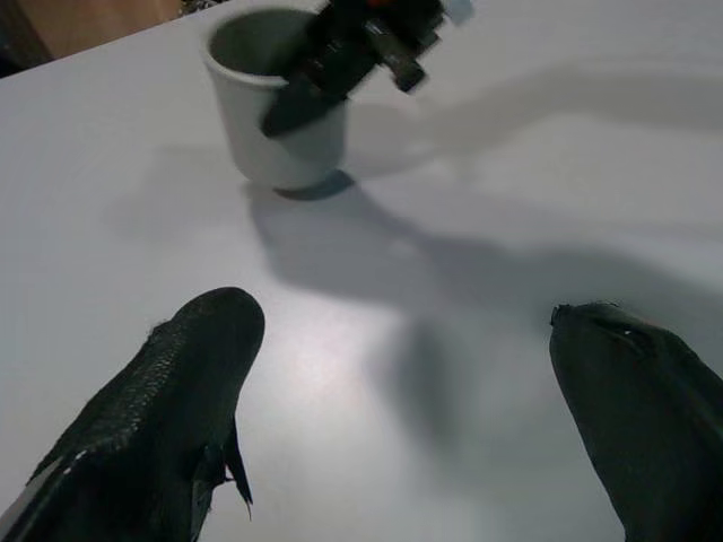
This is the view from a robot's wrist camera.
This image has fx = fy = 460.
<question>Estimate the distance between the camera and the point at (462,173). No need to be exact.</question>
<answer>About 32 centimeters.</answer>
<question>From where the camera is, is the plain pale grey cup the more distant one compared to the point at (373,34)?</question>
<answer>Yep.</answer>
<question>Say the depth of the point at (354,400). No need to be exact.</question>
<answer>The point at (354,400) sits about 22 centimeters away.</answer>
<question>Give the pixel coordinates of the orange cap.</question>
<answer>I don't see an orange cap.</answer>
